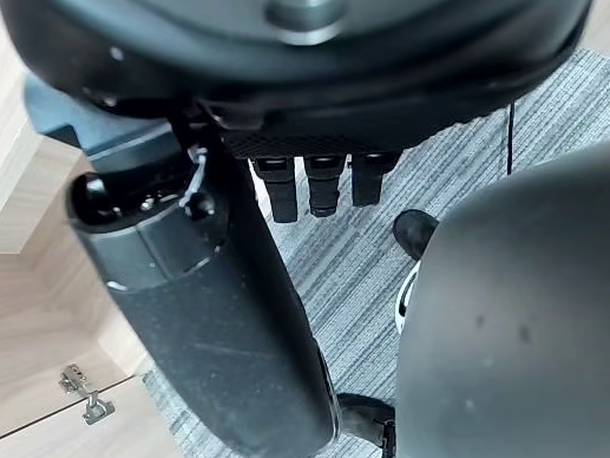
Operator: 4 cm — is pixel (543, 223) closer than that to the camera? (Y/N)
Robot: N.
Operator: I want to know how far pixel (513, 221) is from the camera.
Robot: Maybe 8.0 cm.
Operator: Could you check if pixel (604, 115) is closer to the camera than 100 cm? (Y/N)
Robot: Y.
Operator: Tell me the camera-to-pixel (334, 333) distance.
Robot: About 60.9 cm from the camera.
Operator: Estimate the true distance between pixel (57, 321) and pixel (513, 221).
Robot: Roughly 70.4 cm in a straight line.
